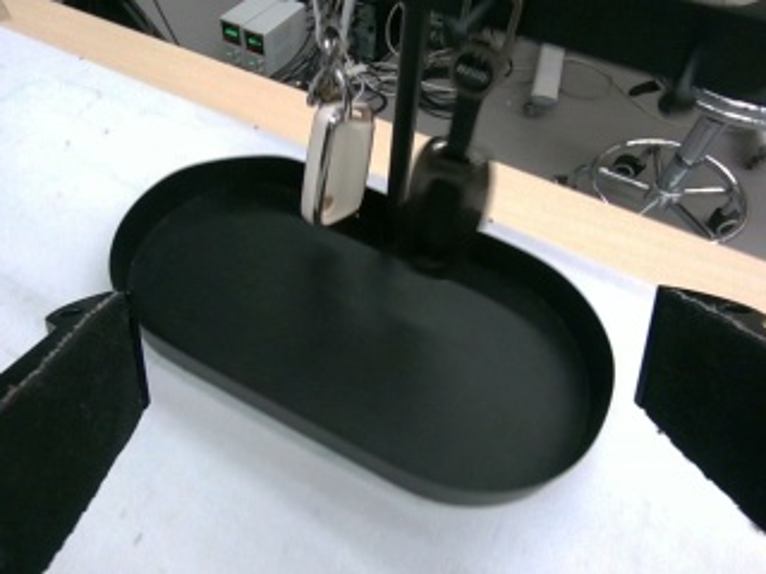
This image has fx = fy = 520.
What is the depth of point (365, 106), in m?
0.26
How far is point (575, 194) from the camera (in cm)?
41.0
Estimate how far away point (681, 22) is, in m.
0.16
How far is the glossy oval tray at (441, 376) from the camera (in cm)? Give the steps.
Actual span ≈ 29.9 cm
Edges: (136, 206), (594, 435)
Span in the image = √((594 − 136)² + (435 − 206)²) = 512 px
Distance from the camera = focal length × actual span / span in the image = 520 × 29.9 / 512 = 30.4 cm
